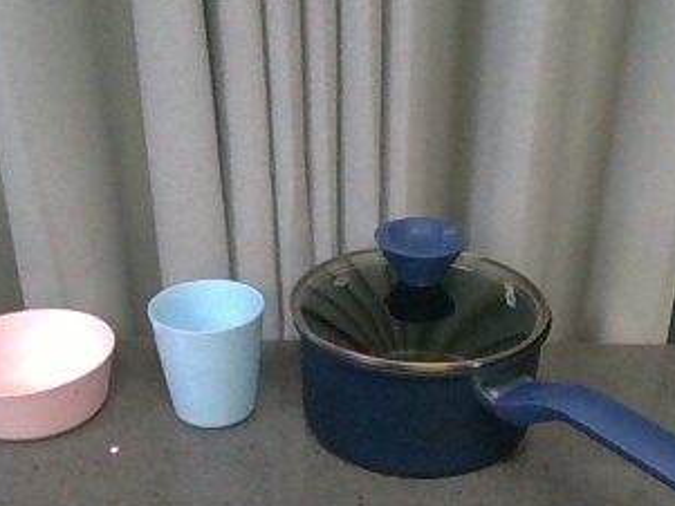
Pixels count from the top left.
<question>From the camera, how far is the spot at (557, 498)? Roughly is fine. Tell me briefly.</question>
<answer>The camera is separated from the spot at (557, 498) by 54 centimeters.</answer>
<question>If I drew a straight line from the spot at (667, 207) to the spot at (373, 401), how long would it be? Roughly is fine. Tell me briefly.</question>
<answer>The straight-line distance between the spot at (667, 207) and the spot at (373, 401) is 29 centimeters.</answer>
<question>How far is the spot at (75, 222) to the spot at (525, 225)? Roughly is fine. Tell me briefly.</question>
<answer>Between the spot at (75, 222) and the spot at (525, 225), the distance is 34 centimeters.</answer>
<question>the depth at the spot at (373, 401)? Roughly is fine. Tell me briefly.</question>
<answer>The depth of the spot at (373, 401) is 54 centimeters.</answer>
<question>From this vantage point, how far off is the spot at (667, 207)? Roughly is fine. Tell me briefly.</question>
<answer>Relative to the camera, the spot at (667, 207) sits at a depth of 67 centimeters.</answer>
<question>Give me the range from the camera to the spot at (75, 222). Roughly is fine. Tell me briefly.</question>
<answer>From the lens, the spot at (75, 222) is about 69 centimeters away.</answer>
